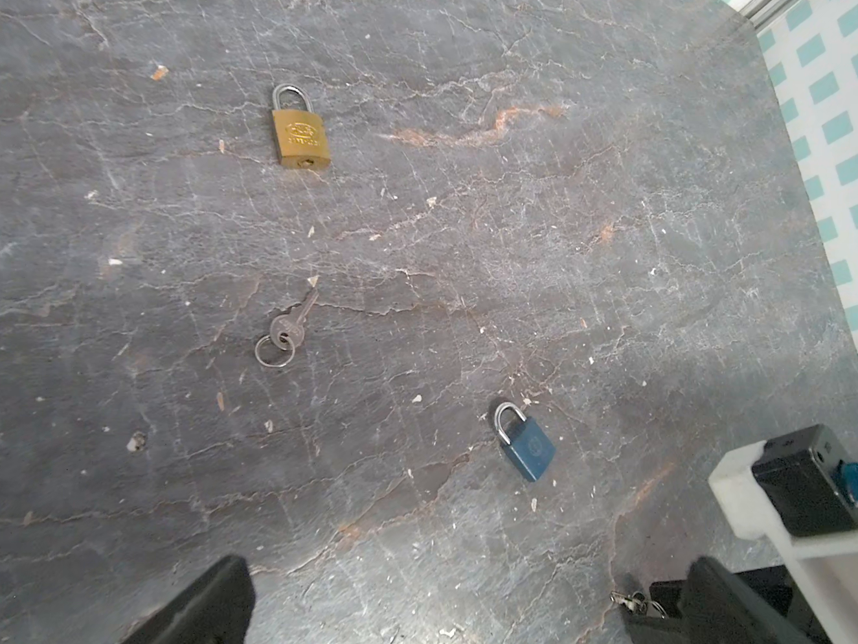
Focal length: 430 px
To bring the jaws onto the brass padlock near x=300, y=136 vertically in the wrist view, the gripper should travel 74 millimetres up.
Moving straight along its axis, the tool tip reaches the level of the brass padlock near x=300, y=136 after 177 millimetres.
The lateral correction needed for the brass padlock near x=300, y=136 is to the left.
